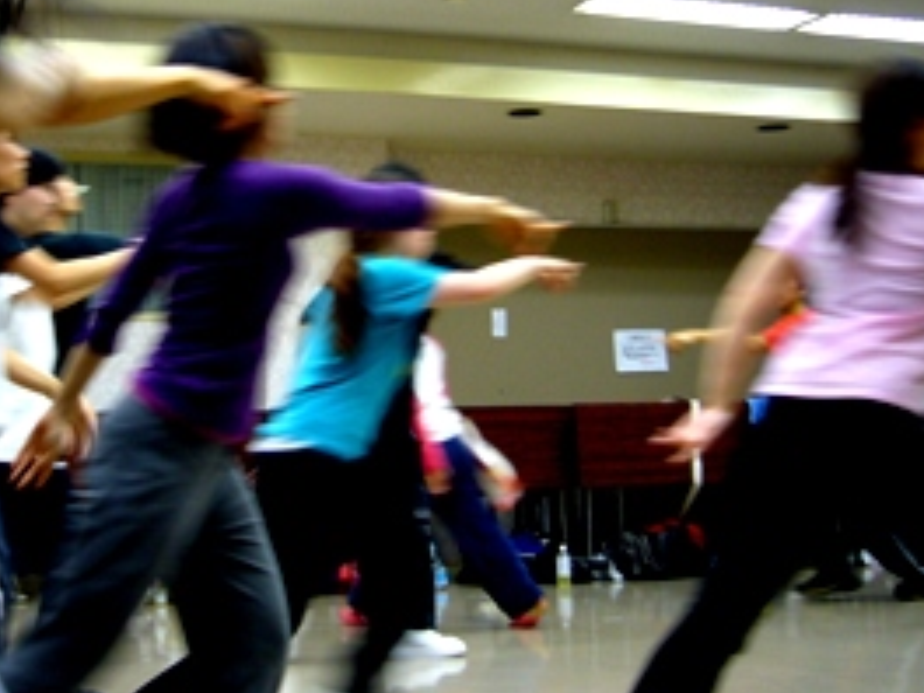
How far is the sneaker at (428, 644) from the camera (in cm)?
501.1
